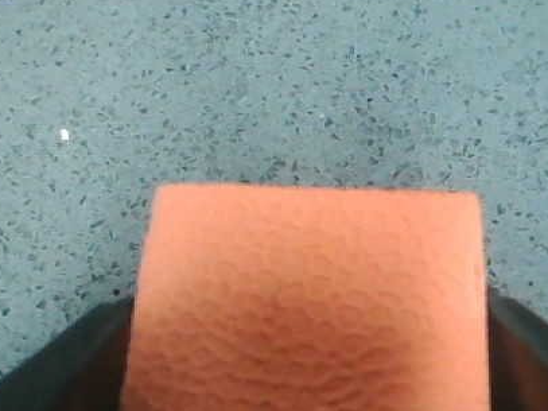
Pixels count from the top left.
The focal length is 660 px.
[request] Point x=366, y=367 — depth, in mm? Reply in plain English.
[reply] It's 103 mm away.
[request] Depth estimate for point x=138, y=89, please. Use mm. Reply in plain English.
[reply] Around 210 mm.
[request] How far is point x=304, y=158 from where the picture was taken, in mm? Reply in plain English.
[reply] It's about 191 mm away.
